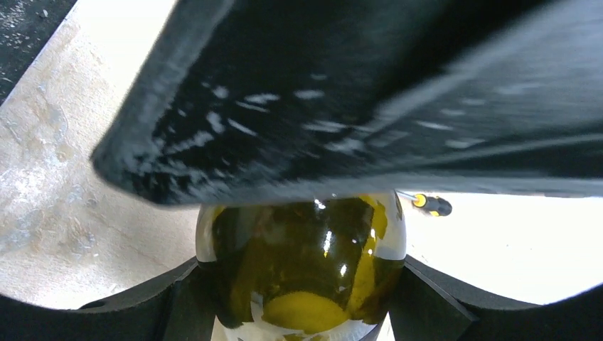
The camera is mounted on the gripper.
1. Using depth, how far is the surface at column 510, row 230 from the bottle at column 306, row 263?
approx 679 millimetres
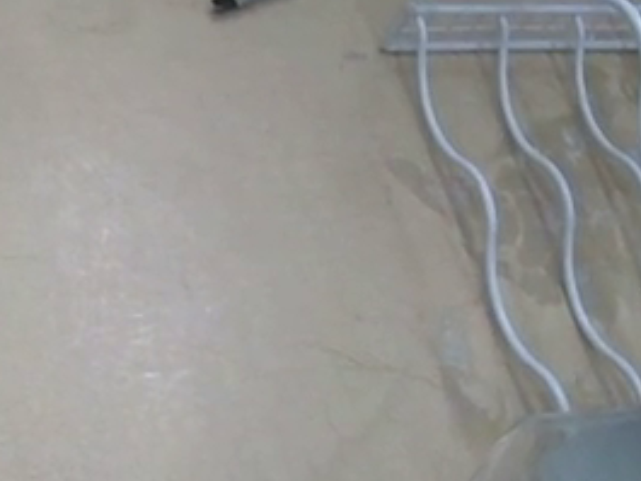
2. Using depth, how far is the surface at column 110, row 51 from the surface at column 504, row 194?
approx 179 millimetres
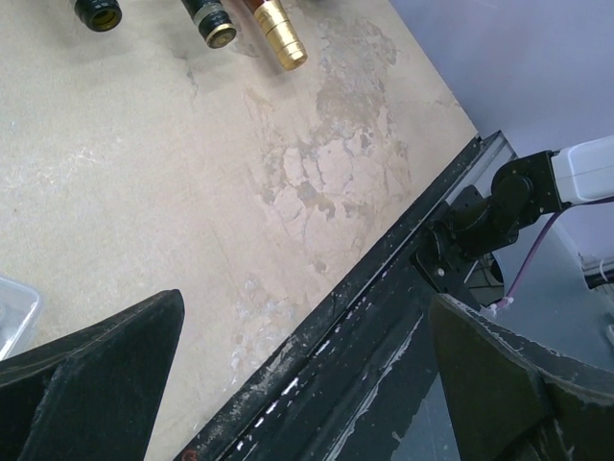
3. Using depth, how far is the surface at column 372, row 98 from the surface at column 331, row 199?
approx 187 millimetres
